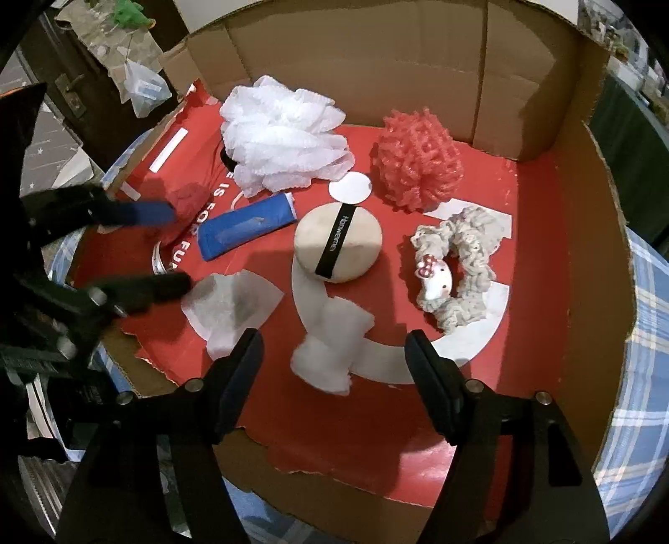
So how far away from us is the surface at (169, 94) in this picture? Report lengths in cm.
81.4 cm
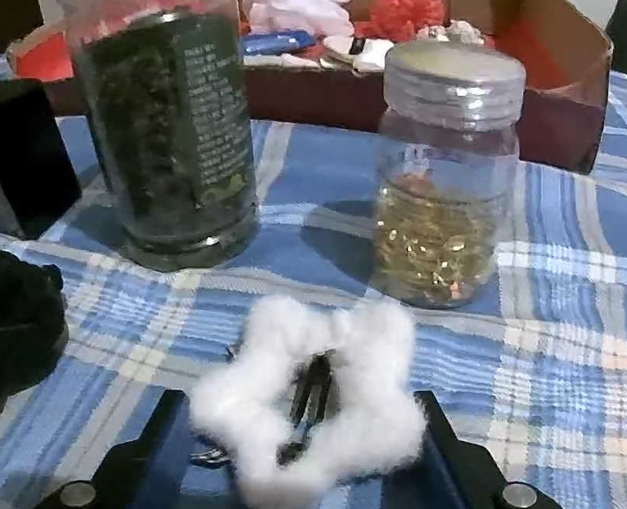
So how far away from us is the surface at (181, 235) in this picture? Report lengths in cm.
16.3 cm
